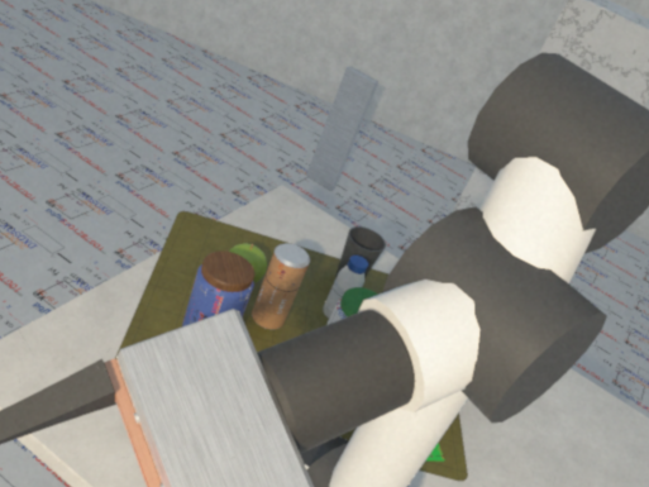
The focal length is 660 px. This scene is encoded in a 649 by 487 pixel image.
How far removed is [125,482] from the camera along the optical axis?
29.01 inches

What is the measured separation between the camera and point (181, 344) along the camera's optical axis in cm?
31.4

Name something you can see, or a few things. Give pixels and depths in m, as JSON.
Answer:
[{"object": "can", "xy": [280, 286], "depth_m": 0.957}, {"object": "jar", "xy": [220, 286], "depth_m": 0.866}, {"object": "bottle", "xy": [346, 281], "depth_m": 1.036}, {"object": "cup", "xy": [364, 240], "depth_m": 1.164}]

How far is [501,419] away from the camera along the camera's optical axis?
14.83 inches

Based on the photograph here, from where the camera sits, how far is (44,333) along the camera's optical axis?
2.834 feet

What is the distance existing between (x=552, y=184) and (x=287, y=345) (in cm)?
17.5

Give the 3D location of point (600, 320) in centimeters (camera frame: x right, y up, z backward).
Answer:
(15.0, -4.2, -36.3)

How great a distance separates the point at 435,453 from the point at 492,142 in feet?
2.062

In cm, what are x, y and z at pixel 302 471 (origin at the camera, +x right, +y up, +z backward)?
(-1.0, -10.6, -30.5)

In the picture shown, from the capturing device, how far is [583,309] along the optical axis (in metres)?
0.346

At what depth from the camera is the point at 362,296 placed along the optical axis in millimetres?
920

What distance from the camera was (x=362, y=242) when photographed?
1.165 m

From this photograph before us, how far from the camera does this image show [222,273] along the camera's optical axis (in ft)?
2.873

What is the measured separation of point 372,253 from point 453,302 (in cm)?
75.4
